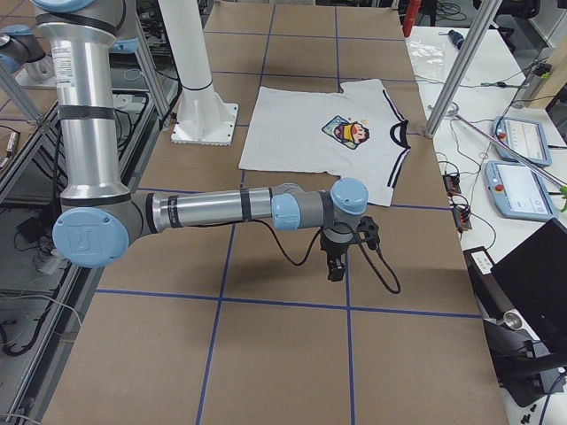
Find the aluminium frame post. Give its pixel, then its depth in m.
(486, 15), 1.012 m
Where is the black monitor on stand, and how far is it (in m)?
(526, 343), 0.995 m
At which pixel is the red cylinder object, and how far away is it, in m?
(411, 14), 2.021 m
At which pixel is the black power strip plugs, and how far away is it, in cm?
(462, 215), 129.2 cm
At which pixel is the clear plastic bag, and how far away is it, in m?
(431, 60), 1.971 m
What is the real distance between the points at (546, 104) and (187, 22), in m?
1.802
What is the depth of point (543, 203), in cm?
135.3
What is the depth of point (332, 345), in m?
0.948
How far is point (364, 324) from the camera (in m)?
0.981
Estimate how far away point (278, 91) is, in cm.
164.3
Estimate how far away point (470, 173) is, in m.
1.467
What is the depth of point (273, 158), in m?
1.376
